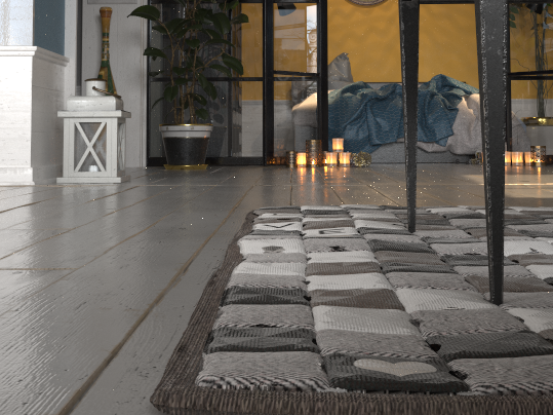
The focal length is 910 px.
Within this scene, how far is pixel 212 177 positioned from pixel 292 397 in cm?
397

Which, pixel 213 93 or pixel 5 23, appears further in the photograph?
pixel 213 93

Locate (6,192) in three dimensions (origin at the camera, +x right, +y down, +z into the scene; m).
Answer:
(-1.00, -0.06, 3.41)

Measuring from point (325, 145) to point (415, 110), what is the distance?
498cm

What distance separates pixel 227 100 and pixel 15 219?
445 centimetres

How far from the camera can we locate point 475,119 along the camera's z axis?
279 inches

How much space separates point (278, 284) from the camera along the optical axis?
3.63 feet

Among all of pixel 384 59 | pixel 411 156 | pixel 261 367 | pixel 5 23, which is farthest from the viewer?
pixel 384 59

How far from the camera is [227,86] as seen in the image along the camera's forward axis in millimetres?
6646

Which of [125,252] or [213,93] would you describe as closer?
[125,252]

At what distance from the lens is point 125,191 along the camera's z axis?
3.46 meters

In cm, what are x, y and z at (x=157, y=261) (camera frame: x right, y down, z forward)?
(-19, 8, 145)

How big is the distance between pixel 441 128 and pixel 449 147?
179mm

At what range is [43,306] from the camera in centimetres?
107

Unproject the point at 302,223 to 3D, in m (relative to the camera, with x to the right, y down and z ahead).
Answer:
(0.05, 0.03, 1.82)

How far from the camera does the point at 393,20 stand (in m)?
9.21

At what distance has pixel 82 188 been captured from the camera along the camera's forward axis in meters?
3.68

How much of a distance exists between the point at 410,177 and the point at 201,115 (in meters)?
4.40

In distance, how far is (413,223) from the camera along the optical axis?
169cm

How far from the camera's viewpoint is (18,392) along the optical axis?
2.36ft

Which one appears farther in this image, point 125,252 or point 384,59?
point 384,59

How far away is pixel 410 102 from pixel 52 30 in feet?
9.58

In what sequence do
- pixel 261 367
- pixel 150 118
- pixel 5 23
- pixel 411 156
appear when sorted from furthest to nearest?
pixel 150 118 > pixel 5 23 > pixel 411 156 > pixel 261 367
